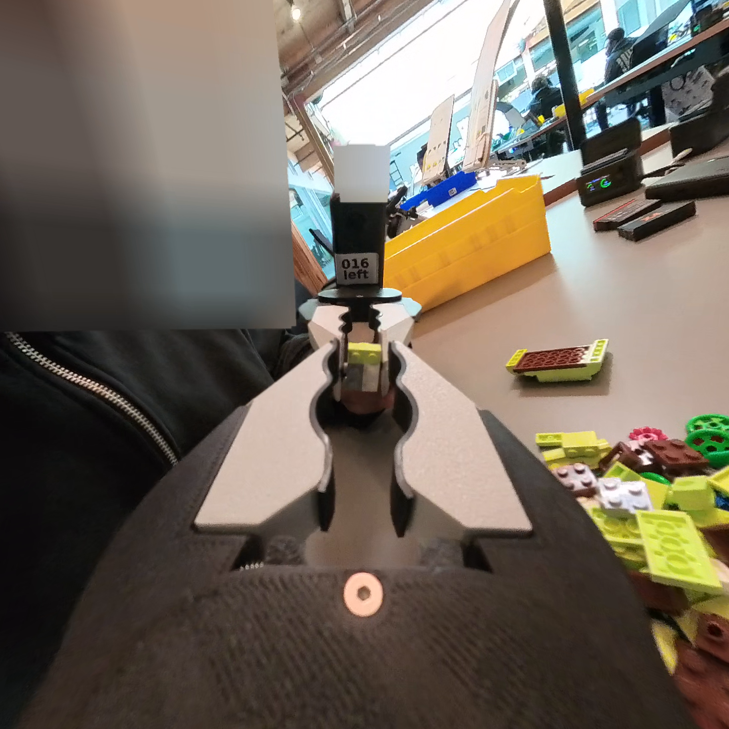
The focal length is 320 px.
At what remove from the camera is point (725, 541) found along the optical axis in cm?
10.9

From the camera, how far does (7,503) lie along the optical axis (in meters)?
0.14

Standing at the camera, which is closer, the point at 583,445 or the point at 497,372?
the point at 583,445

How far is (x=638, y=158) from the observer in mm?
478

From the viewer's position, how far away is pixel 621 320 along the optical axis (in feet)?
0.85

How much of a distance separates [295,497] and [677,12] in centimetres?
288.4

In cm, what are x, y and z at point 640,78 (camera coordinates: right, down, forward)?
(180.3, -187.3, 214.8)

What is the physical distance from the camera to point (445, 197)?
1.91 metres

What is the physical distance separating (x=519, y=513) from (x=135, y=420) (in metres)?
0.21

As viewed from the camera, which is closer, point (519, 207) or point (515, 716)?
point (515, 716)

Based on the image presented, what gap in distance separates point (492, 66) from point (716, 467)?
1367 mm

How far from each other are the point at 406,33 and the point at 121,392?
22.505 feet

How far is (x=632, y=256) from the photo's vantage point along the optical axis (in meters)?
0.33

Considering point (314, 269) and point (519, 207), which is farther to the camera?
point (314, 269)

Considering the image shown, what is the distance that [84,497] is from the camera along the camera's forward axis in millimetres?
164

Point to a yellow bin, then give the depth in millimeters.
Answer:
(467, 245), 451 millimeters

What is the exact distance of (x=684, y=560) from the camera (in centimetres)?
10.4

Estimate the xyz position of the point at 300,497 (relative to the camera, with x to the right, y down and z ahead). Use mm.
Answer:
(-13, 28, 67)
